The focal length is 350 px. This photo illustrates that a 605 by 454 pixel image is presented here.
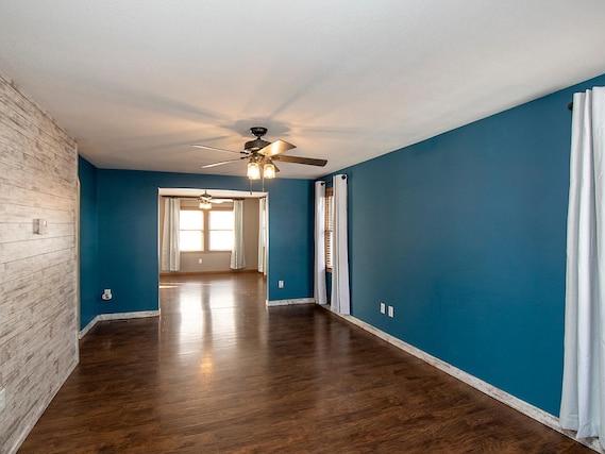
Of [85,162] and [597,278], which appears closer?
[597,278]

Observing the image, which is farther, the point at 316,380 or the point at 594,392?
the point at 316,380

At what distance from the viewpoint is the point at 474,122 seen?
325 cm

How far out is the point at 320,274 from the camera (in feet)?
20.7

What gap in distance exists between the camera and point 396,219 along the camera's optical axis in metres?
4.42

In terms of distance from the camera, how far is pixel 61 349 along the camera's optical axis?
3.25m

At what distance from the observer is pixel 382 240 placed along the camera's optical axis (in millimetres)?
4702

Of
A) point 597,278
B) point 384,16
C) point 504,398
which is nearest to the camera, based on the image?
point 384,16

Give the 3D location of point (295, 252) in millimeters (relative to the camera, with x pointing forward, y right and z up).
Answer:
(6720, -141, -495)

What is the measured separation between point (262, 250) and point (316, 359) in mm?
6850

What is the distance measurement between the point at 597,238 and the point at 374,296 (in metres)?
2.97

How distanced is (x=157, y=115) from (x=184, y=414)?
8.05 feet

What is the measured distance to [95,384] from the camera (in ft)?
10.7

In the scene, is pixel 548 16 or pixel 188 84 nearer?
pixel 548 16

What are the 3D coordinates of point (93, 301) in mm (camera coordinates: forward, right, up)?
(5229, -3143, -1118)

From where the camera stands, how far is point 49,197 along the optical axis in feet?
9.84

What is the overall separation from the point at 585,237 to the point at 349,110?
1876 millimetres

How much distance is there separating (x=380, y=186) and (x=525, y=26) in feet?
10.2

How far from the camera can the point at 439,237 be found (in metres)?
3.71

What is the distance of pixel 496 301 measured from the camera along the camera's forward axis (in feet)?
9.89

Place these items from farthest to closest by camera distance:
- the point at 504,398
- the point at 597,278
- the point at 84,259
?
the point at 84,259, the point at 504,398, the point at 597,278

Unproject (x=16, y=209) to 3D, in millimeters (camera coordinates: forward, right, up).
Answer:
(2360, -1934, 115)

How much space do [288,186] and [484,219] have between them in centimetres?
409
